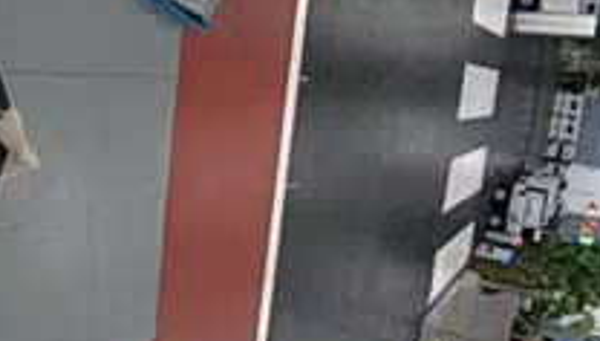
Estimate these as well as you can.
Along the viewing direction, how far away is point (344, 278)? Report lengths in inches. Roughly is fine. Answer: 160
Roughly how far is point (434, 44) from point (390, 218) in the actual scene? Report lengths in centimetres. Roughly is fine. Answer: 143
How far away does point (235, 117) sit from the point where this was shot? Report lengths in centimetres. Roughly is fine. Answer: 247
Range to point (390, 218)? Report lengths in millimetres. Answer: 4773
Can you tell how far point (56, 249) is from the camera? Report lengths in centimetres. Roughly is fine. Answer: 170
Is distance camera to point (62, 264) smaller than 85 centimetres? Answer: no
